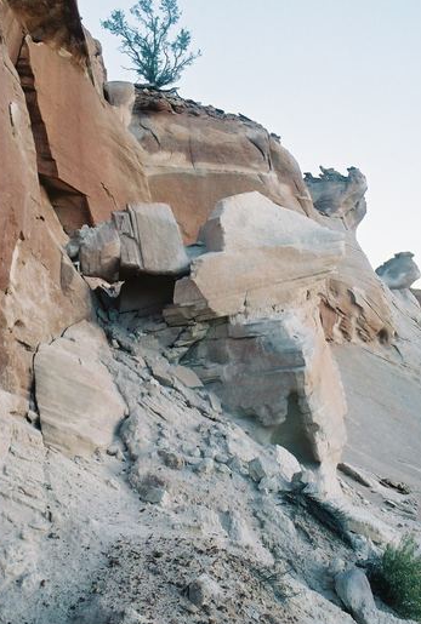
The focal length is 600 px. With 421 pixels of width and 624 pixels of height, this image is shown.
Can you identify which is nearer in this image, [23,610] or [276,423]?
[23,610]

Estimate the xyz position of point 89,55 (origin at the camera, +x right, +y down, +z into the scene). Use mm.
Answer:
(-1819, -3859, 8776)

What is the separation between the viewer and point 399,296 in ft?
62.1

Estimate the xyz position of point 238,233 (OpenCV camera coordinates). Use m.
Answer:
(0.29, -0.83, 6.26)

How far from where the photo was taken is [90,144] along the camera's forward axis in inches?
353

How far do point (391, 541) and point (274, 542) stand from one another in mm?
1371

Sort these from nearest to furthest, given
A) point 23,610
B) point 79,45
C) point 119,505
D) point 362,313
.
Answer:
point 23,610 < point 119,505 < point 79,45 < point 362,313

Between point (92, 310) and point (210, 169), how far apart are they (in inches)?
309

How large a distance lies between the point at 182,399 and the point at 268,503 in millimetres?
1343

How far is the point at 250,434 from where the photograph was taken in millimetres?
5678

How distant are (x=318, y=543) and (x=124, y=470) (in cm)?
145

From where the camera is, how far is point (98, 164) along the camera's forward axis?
905cm

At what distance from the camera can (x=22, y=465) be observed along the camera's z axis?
366cm

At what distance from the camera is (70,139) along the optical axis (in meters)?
8.49

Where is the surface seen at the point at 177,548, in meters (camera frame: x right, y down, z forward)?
(-0.18, 1.29, 3.42)

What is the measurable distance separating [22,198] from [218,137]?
940 centimetres

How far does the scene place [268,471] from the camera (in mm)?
4931

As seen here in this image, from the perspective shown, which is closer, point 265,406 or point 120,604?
point 120,604

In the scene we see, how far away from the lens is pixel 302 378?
571 cm

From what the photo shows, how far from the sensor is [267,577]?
358 cm

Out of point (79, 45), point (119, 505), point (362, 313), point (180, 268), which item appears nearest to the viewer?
point (119, 505)

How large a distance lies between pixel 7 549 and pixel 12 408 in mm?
1223

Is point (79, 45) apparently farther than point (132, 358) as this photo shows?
Yes
